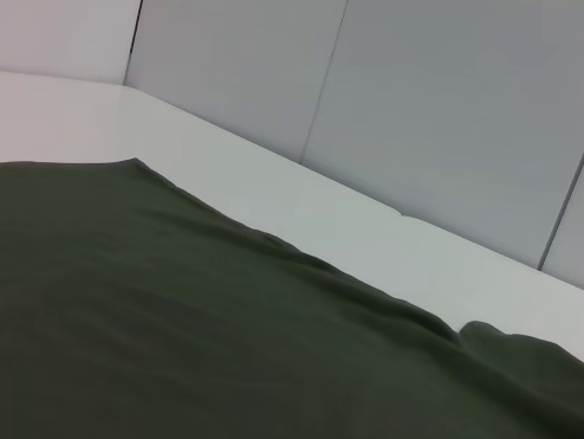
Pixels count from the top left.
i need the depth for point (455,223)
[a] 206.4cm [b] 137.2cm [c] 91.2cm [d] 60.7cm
c
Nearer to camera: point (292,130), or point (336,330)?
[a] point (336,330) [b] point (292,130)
a
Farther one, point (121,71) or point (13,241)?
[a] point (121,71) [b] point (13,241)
a
